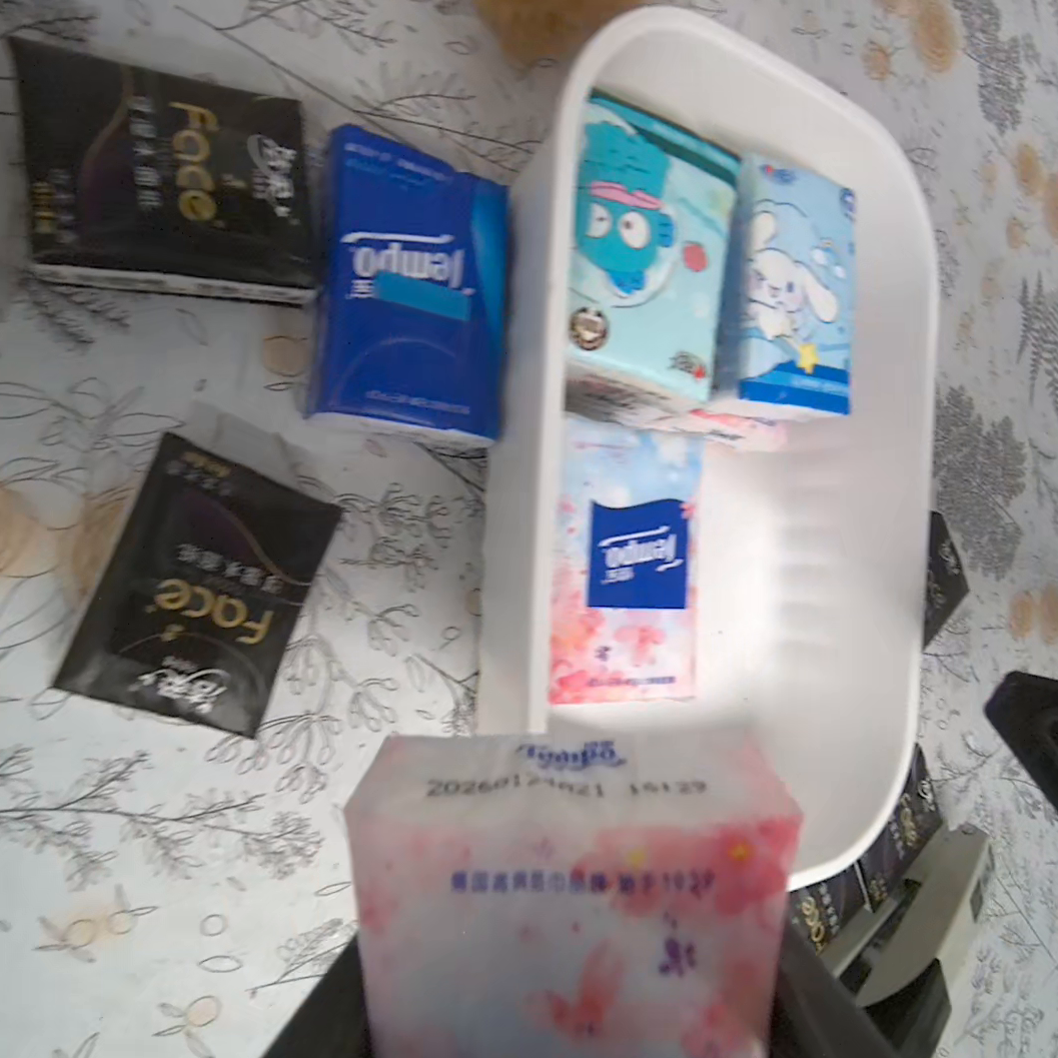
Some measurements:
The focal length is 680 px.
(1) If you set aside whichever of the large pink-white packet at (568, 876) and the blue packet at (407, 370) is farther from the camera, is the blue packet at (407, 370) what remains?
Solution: no
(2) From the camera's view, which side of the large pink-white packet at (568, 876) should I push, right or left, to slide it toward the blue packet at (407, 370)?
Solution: right
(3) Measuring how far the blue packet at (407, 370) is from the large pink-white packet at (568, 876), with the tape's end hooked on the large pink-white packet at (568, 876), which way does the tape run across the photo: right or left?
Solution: left
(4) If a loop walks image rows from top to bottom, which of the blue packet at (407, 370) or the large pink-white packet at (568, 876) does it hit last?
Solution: the large pink-white packet
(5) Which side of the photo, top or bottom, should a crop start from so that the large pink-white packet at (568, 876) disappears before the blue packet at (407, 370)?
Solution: bottom
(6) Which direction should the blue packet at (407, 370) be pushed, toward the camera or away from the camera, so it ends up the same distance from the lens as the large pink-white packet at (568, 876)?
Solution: toward the camera
